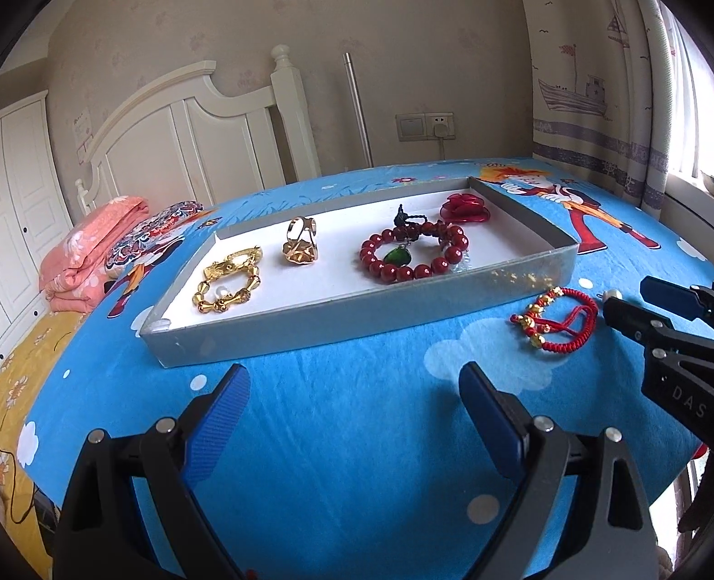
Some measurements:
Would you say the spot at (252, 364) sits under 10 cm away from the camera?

no

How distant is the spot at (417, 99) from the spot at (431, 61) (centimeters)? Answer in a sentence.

distance from the spot at (431, 61) to the spot at (417, 99) is roughly 13.9 cm

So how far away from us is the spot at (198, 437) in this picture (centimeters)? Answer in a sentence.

Measured from the camera, the spot at (198, 437) is 6.6 cm away.

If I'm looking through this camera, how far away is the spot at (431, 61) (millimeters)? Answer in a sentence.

The spot at (431, 61) is at a depth of 603 mm.

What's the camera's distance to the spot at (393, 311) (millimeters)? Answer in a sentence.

The camera sees the spot at (393, 311) at a depth of 148 mm.

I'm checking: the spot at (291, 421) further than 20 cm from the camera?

no

